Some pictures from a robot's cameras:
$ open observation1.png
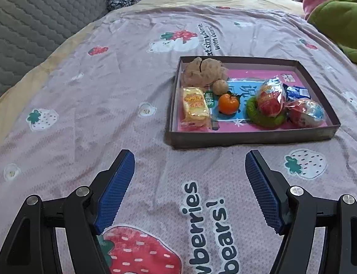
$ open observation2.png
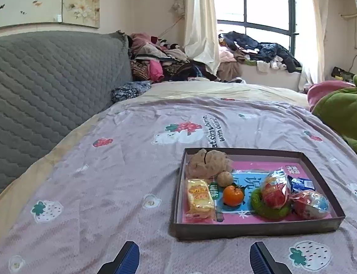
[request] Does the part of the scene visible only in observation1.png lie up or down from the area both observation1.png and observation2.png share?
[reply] down
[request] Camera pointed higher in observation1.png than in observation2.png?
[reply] no
